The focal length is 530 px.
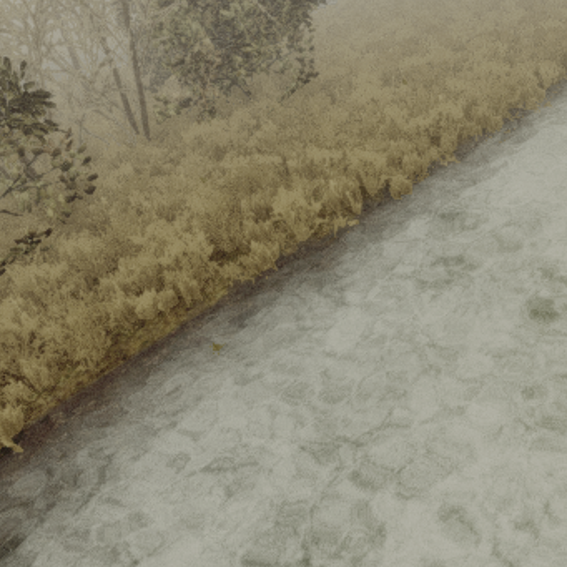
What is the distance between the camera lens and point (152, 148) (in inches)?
371

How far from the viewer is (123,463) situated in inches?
186

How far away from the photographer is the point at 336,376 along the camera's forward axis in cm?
488

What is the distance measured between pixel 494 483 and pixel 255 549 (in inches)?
66.8

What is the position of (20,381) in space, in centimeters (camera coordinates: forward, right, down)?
(548, -236, 83)

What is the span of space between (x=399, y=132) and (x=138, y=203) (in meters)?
4.12

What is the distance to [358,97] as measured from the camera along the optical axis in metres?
9.33

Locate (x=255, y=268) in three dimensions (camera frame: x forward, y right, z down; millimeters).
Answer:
(6207, -294, -204)

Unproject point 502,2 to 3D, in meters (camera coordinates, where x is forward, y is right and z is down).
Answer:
(13.69, 6.33, -8.13)

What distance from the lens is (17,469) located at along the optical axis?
4889 millimetres

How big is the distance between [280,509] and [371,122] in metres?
5.75

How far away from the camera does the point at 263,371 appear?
5.12 m

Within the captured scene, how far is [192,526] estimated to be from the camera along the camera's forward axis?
4.17 meters

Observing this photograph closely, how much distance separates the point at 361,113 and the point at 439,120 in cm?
134

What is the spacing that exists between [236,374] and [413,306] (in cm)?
181

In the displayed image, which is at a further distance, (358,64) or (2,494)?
(358,64)

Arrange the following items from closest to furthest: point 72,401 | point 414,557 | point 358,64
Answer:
point 414,557 → point 72,401 → point 358,64

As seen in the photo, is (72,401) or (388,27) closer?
(72,401)

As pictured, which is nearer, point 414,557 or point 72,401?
point 414,557

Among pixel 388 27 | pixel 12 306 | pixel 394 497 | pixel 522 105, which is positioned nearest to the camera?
pixel 394 497

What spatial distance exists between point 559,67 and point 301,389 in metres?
7.97

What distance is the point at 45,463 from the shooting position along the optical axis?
4.89 metres

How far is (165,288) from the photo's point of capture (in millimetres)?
6239
